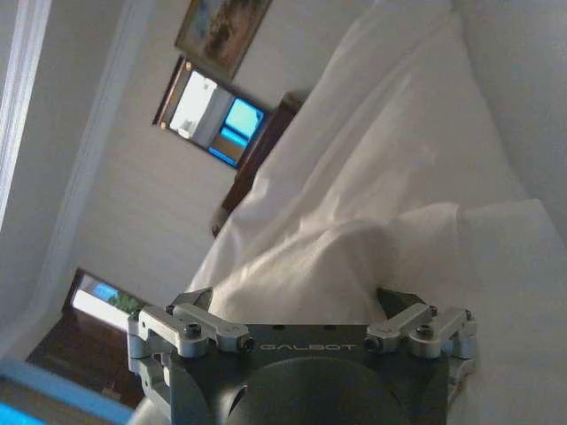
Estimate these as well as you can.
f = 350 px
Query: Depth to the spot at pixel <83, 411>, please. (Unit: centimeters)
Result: 416.0
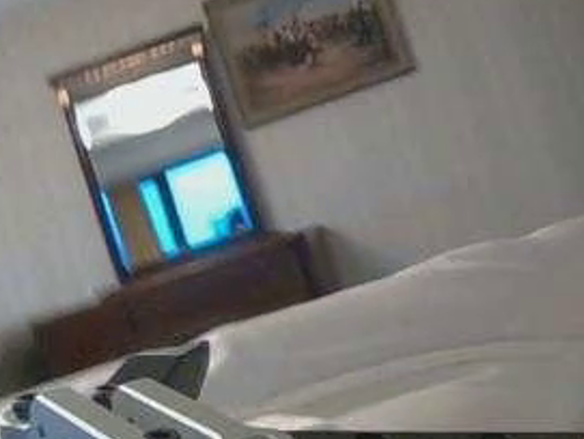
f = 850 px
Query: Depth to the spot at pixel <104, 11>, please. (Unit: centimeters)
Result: 385.2
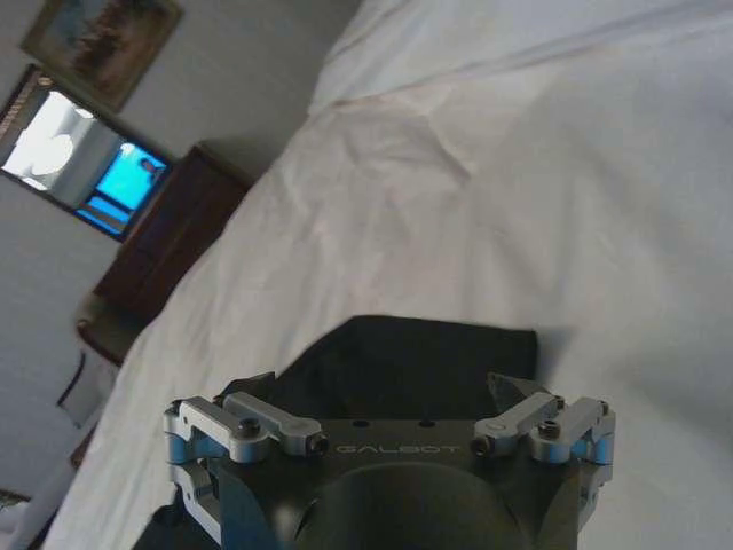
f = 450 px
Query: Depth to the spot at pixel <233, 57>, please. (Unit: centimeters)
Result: 303.8
